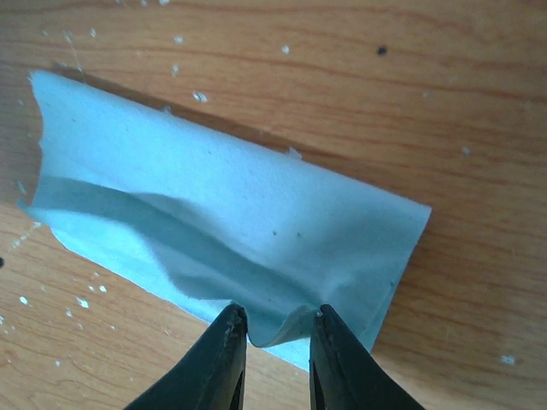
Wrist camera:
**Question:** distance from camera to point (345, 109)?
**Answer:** 8.7 cm

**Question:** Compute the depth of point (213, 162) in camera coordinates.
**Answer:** 10.2 cm

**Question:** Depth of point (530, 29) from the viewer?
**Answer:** 7.0 cm

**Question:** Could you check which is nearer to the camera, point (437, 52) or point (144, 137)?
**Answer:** point (437, 52)

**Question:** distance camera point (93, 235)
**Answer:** 12.8 cm

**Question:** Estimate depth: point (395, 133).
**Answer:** 8.3 cm

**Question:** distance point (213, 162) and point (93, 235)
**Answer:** 6.2 cm

